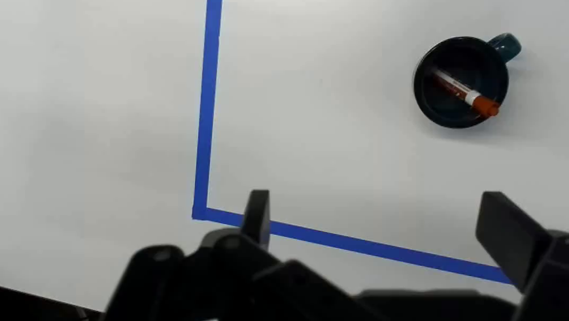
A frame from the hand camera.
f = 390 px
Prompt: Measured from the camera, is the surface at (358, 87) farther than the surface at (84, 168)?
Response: No.

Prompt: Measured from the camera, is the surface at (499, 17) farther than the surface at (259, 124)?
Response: No.

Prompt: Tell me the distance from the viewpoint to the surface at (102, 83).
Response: 25.6 inches.

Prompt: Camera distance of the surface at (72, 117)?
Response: 26.7 inches.

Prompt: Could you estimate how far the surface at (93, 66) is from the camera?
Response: 25.4 inches.

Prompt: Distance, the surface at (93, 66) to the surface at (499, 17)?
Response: 23.9 inches.

